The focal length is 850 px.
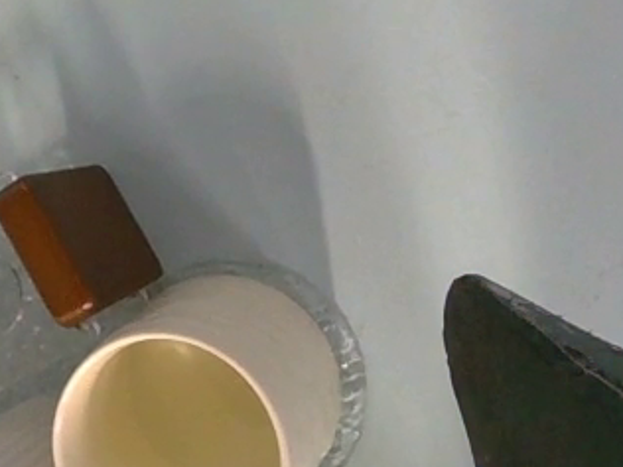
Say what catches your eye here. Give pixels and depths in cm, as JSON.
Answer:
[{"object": "cream mug", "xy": [188, 452], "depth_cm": 38.5}]

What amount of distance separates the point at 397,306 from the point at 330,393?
0.048 m

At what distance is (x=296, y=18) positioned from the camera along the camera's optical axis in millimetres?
360

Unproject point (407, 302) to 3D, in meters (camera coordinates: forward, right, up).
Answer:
(0.369, 0.038, -0.029)

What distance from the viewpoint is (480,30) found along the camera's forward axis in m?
0.349

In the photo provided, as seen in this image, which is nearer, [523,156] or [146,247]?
[523,156]

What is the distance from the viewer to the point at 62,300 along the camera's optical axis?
31.0 centimetres

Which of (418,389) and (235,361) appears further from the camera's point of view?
(418,389)

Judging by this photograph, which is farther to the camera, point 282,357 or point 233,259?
point 233,259

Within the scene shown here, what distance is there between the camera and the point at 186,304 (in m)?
0.329

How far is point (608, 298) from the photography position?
355 mm

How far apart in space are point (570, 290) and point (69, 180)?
0.681ft

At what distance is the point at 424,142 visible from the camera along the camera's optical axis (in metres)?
0.358

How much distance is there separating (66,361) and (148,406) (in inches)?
1.69

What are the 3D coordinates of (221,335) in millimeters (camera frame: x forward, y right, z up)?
(301, -33, -36)

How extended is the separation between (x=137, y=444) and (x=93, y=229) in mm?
96

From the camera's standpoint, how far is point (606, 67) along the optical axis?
1.125 feet

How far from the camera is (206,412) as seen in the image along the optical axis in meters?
0.387
